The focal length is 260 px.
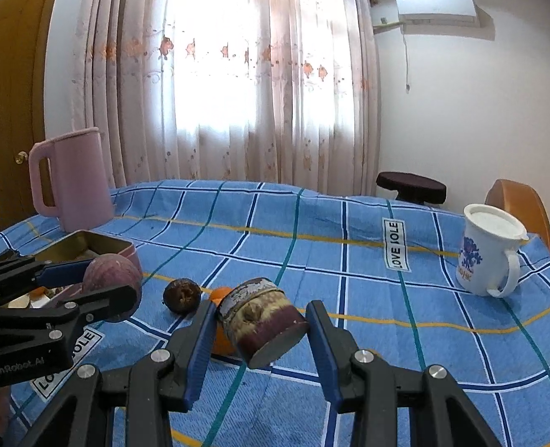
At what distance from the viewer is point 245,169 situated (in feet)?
4.773

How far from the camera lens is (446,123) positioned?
71.00 inches

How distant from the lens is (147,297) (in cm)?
25.2

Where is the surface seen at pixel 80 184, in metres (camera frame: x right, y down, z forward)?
(-0.398, -0.088, 0.413)

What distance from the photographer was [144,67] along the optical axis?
35.62 inches

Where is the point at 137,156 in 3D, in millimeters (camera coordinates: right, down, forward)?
(-618, -314, 1020)

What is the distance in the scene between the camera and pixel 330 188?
211.7cm

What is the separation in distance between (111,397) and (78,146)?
0.525 meters

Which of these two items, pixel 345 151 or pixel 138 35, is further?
pixel 345 151

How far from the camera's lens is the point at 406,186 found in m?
1.757

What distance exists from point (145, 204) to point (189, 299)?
355 mm

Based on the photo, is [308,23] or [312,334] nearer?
[312,334]

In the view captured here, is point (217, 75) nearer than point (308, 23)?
Yes

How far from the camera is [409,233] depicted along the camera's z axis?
349mm

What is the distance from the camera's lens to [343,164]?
2.061 m

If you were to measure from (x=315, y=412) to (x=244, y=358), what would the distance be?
0.310 ft

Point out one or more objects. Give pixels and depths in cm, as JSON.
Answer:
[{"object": "round purple fruit", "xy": [113, 279], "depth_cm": 14.2}, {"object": "cut purple-brown root chunk", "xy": [263, 323], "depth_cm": 9.6}]

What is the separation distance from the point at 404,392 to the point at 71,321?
150 millimetres
